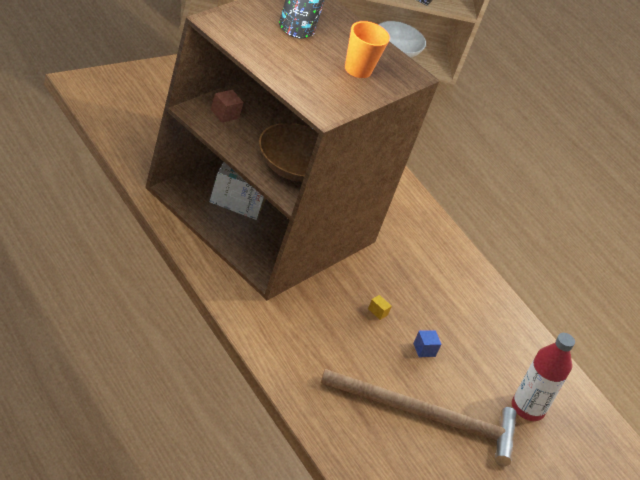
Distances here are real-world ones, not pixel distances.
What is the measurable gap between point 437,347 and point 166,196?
0.568 m

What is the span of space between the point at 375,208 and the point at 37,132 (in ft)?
5.096

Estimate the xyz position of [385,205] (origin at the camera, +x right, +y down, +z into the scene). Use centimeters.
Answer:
(12.0, -6.3, 254.7)

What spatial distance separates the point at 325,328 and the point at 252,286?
14.9cm

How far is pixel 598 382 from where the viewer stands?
365.4 centimetres

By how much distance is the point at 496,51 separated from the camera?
4703mm

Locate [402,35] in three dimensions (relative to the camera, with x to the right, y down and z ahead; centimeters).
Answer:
(27.0, -66.8, 455.2)

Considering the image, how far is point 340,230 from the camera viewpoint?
2.472 metres

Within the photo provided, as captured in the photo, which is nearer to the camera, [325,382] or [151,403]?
[325,382]

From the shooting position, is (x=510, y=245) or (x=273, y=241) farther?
(x=510, y=245)

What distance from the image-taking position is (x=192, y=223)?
2.517 m

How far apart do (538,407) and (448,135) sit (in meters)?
2.005

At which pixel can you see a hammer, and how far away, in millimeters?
[433,412], 2316 millimeters

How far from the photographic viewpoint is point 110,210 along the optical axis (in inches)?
143.35

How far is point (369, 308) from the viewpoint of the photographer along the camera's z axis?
97.80 inches

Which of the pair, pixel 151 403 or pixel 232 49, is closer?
pixel 232 49

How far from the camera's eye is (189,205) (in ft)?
8.365

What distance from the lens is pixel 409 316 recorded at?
250.2 cm
